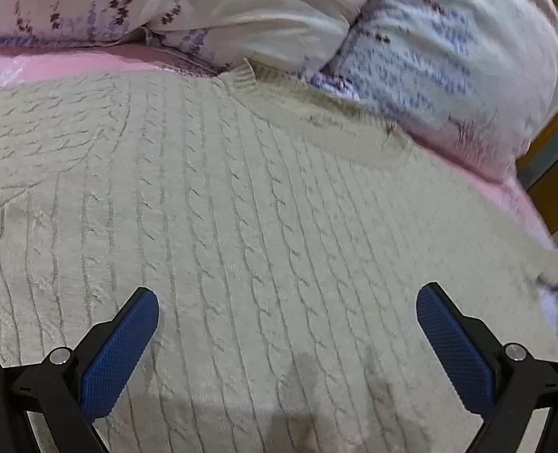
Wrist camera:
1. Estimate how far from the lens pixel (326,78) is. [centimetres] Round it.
Around 33 centimetres.
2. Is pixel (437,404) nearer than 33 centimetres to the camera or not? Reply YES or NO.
YES
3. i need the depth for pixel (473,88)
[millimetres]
Around 311 millimetres.
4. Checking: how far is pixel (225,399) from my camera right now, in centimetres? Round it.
Approximately 12 centimetres.
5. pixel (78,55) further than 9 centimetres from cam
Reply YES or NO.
YES
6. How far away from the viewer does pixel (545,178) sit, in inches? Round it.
Pixel (545,178) sits about 48 inches away.
